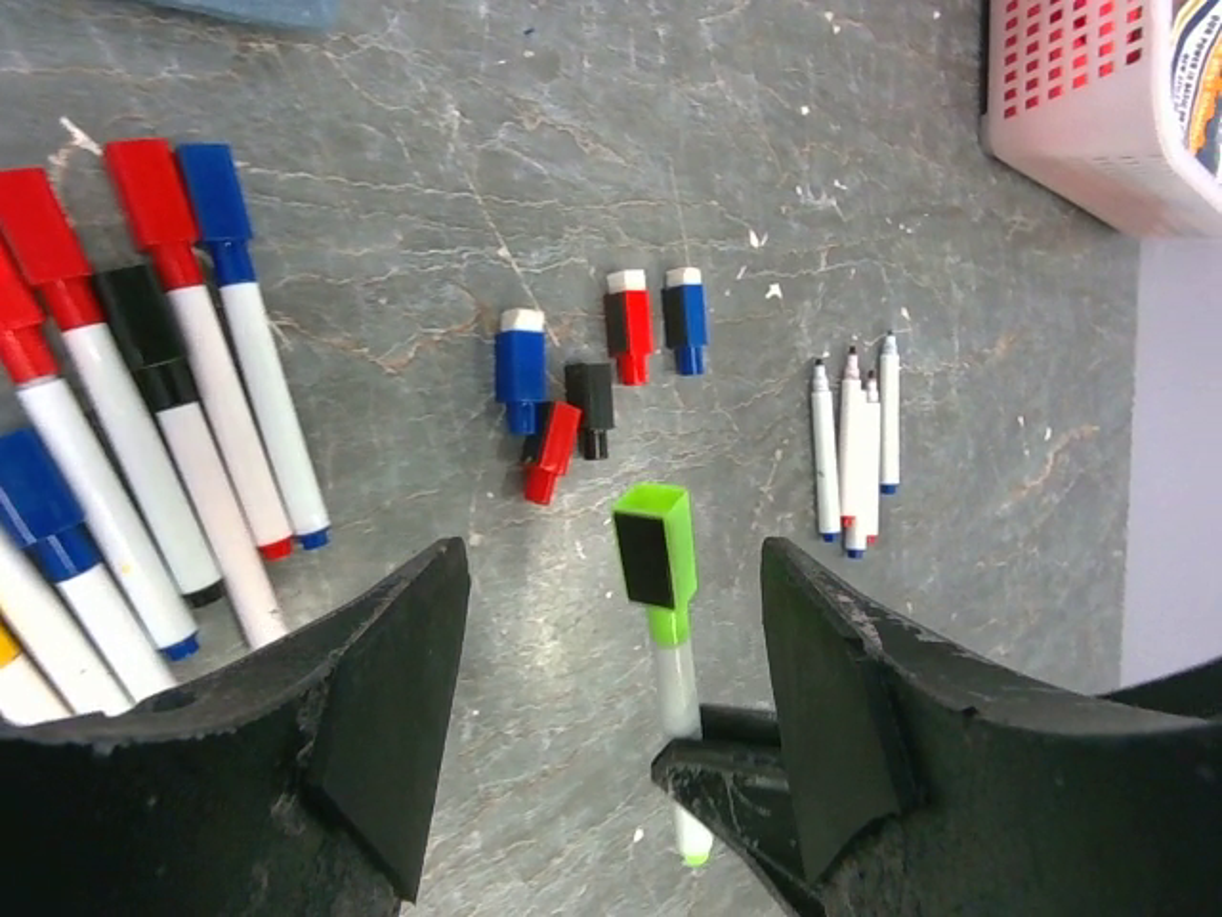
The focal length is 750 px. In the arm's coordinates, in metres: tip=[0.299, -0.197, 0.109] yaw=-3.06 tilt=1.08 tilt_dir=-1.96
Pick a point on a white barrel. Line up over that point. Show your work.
White barrel: at (48, 402)
Spot straight below the gripper: (611, 553)
Error right in the image ≈ -0.087 m
Error up in the image ≈ 0.032 m
Image right, in the arm's axes = (cos(yaw), sin(yaw)) = (cos(-3.06), sin(-3.06)) = (-0.997, -0.082)
Image up, in the arm's axes = (-sin(yaw), cos(yaw)) = (0.082, -0.997)
Move = error right × image right + error up × image up = -0.087 × (-0.997, -0.082) + 0.032 × (0.082, -0.997) = (0.089, -0.025) m
Goal = tip + move = (0.299, -0.197) + (0.089, -0.025) = (0.388, -0.222) m
Length of the move = √(0.089² + (-0.025)²) = 0.092 m
Lined up before moving (within 0.02 m)? 0.092 ≥ 0.02, so no
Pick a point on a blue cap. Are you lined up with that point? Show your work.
Blue cap: at (205, 163)
Spot straight below the gripper: (611, 553)
Error right in the image ≈ -0.058 m
Error up in the image ≈ 0.091 m
Image right, in the arm's axes = (cos(yaw), sin(yaw)) = (cos(-3.06), sin(-3.06)) = (-0.997, -0.082)
Image up, in the arm's axes = (-sin(yaw), cos(yaw)) = (0.082, -0.997)
Move = error right × image right + error up × image up = -0.058 × (-0.997, -0.082) + 0.091 × (0.082, -0.997) = (0.065, -0.086) m
Goal = tip + move = (0.299, -0.197) + (0.065, -0.086) = (0.364, -0.283) m
Length of the move = √(0.065² + (-0.086)²) = 0.108 m
Lined up (within 0.02 m)? 0.108 ≥ 0.02, so no
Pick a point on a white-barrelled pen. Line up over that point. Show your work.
White-barrelled pen: at (821, 392)
Spot straight below the gripper: (611, 553)
Error right in the image ≈ 0.200 m
Error up in the image ≈ 0.052 m
Image right, in the arm's axes = (cos(yaw), sin(yaw)) = (cos(-3.06), sin(-3.06)) = (-0.997, -0.082)
Image up, in the arm's axes = (-sin(yaw), cos(yaw)) = (0.082, -0.997)
Move = error right × image right + error up × image up = 0.200 × (-0.997, -0.082) + 0.052 × (0.082, -0.997) = (-0.195, -0.068) m
Goal = tip + move = (0.299, -0.197) + (-0.195, -0.068) = (0.104, -0.265) m
Length of the move = √((-0.195)² + (-0.068)²) = 0.207 m
Lined up before moving (within 0.02 m)? 0.207 ≥ 0.02, so no
